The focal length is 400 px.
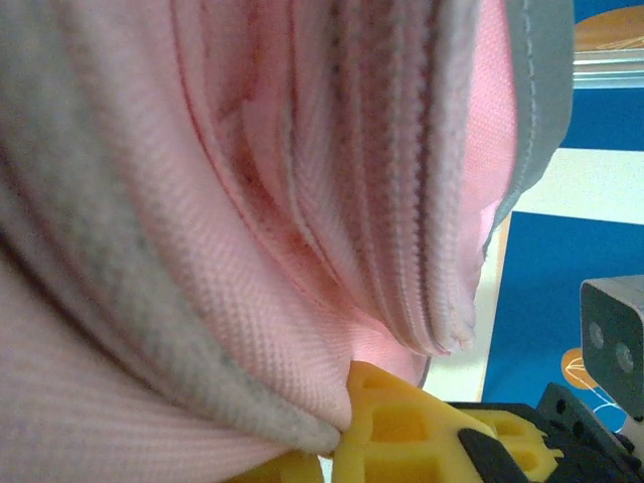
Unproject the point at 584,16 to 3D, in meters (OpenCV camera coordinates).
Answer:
(0.348, -0.298, 0.521)

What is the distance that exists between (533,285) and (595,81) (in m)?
0.334

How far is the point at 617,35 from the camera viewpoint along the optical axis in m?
0.547

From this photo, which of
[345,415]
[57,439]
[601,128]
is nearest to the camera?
[57,439]

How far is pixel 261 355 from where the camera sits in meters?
0.054

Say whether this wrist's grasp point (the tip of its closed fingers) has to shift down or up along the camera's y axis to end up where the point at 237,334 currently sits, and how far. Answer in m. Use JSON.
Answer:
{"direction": "up", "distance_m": 0.022}

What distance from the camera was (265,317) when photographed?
5.5cm

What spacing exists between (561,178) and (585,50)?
0.192 metres

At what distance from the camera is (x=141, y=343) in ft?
0.149

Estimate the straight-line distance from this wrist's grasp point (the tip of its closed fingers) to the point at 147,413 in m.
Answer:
0.053

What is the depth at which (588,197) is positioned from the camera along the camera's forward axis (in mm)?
613

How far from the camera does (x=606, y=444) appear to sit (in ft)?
0.499

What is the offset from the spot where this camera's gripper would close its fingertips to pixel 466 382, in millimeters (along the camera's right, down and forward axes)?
(240, 204, 568)

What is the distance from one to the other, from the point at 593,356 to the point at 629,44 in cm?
60.9

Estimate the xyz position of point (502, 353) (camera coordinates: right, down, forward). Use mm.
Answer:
(295, 185, 644)

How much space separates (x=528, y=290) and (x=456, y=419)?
651 millimetres

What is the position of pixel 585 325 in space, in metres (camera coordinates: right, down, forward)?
(0.112, 0.036, 0.167)

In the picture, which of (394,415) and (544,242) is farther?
(544,242)

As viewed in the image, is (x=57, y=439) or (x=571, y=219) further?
(x=571, y=219)

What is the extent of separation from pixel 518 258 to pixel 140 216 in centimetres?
69.2

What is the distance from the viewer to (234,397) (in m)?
0.052

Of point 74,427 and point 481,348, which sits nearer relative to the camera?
point 74,427

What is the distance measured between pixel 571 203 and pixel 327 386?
688 millimetres

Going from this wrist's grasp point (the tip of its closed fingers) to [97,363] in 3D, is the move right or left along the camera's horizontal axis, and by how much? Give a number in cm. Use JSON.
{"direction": "left", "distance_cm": 2.7}

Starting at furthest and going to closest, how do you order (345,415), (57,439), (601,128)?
(601,128) → (345,415) → (57,439)

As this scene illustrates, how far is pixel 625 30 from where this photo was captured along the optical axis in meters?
0.535

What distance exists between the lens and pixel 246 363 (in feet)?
0.177
